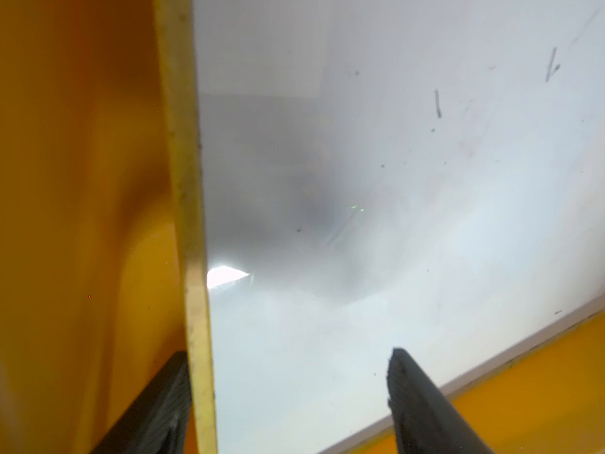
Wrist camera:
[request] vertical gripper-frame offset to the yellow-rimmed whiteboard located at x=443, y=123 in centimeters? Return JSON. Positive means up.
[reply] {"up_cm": 6.0}
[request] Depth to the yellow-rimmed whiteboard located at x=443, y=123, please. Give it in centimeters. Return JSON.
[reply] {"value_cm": 9.4}
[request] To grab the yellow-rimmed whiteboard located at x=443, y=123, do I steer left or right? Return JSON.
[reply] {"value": "right"}
